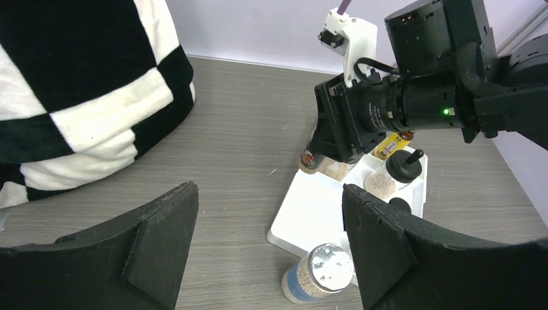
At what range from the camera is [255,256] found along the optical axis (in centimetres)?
47.4

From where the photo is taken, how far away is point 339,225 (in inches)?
21.24

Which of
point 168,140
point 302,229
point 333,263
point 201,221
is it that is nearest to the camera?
point 333,263

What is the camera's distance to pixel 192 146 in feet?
1.848

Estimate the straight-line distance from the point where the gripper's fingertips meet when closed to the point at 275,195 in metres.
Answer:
0.402

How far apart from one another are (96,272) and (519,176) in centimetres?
97.4

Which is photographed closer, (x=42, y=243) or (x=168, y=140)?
(x=42, y=243)

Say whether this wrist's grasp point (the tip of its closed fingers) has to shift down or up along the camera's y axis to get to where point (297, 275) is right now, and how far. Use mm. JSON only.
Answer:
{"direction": "down", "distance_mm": 145}

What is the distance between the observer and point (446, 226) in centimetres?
59.9

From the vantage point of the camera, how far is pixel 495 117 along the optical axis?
213mm

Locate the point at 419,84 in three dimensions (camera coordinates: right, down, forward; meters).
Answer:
(0.136, -0.068, 0.259)

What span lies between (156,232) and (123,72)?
0.338 m

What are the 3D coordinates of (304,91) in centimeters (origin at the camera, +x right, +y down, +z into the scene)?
(8.1, -17.2, 73.3)

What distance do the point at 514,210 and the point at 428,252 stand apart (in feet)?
2.704

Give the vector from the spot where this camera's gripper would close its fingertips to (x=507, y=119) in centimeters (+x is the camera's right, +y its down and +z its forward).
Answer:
(17.7, -4.5, 5.7)

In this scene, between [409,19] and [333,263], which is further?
[333,263]

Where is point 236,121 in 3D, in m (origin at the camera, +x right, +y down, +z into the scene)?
(-0.084, -0.078, 0.624)

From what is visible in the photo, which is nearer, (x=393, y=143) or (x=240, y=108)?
(x=393, y=143)

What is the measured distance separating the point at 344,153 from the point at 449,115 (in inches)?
4.93

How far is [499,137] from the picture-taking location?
2.630ft

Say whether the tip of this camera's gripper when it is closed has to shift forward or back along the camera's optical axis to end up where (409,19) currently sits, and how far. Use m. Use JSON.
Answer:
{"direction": "forward", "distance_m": 0.074}

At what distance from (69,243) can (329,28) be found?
11.57 inches

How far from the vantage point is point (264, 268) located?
46.7 centimetres

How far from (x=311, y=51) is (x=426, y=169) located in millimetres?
420

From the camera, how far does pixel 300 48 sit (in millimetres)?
748

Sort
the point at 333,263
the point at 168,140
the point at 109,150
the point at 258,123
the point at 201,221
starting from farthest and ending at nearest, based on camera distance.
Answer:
the point at 258,123 → the point at 168,140 → the point at 201,221 → the point at 109,150 → the point at 333,263

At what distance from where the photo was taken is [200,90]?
64.9 centimetres
